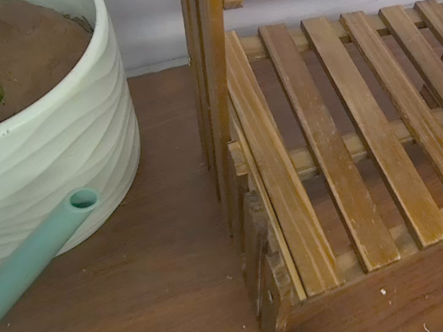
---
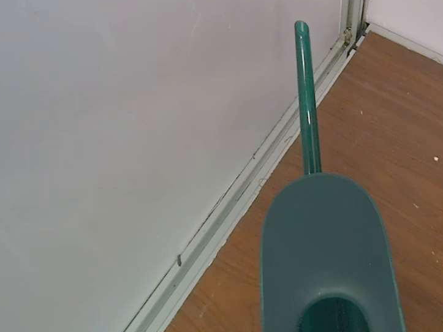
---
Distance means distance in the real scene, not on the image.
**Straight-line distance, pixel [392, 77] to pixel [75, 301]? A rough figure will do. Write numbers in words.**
Four hundred thirty-four millimetres.

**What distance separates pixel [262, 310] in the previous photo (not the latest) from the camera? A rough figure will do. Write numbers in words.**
Three hundred forty-two millimetres.

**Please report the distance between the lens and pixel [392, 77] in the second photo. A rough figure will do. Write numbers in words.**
Five hundred thirty-seven millimetres.

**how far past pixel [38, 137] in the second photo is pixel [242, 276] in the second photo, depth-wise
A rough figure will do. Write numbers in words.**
One hundred seventy-eight millimetres.

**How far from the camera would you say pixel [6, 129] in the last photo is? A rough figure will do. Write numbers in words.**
Two hundred sixty-one millimetres.

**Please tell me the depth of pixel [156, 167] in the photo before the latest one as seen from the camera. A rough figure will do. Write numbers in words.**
Four hundred seventy-five millimetres.

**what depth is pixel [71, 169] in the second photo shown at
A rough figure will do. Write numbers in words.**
Three hundred twelve millimetres.

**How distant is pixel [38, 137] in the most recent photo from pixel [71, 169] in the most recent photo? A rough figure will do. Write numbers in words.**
Thirty-eight millimetres.

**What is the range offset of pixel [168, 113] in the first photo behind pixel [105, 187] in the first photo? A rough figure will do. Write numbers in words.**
One hundred twenty-four millimetres.

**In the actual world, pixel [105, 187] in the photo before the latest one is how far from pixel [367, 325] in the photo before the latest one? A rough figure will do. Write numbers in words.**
Two hundred sixty-one millimetres.

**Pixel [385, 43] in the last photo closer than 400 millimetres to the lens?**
No.

